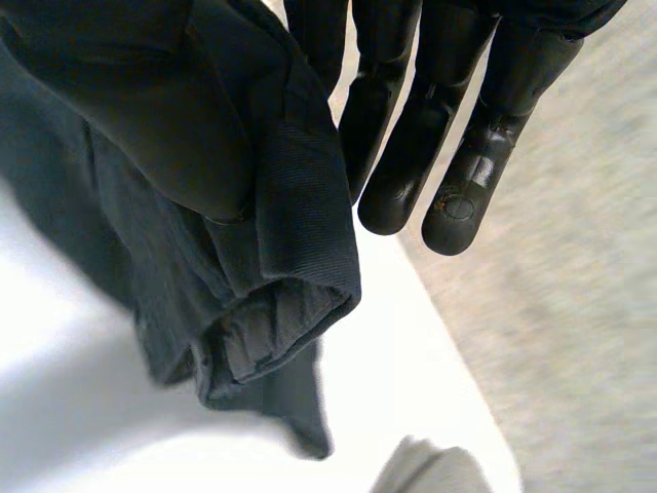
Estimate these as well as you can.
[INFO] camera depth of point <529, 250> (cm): 64.6
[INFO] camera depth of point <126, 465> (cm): 25.7
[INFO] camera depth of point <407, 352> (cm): 59.0
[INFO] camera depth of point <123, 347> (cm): 29.1
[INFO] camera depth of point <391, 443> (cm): 46.3
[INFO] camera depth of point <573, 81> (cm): 59.0
